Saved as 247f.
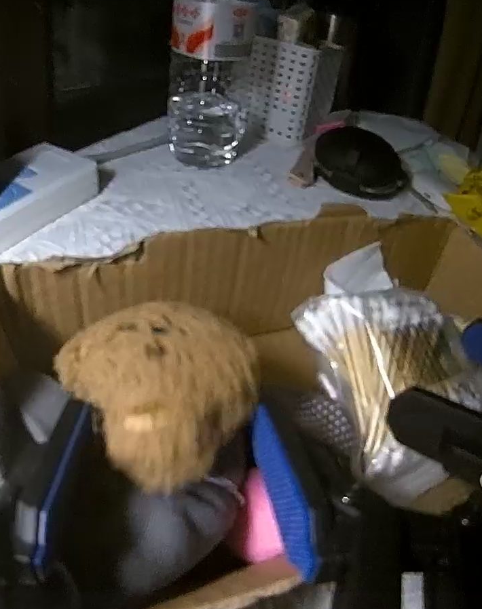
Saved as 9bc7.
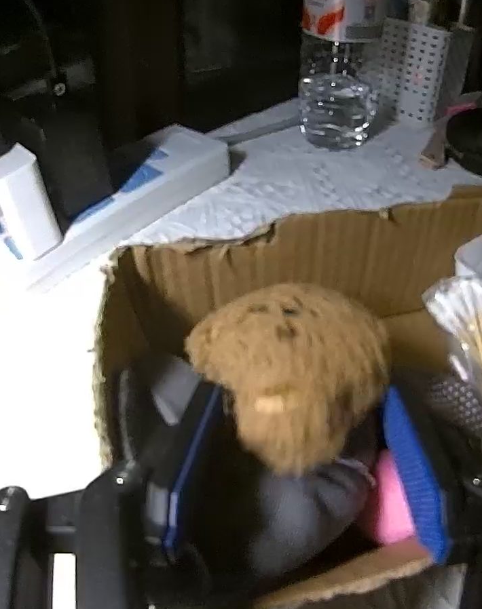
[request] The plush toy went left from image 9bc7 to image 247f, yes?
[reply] yes
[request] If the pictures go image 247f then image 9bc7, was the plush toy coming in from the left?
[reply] yes
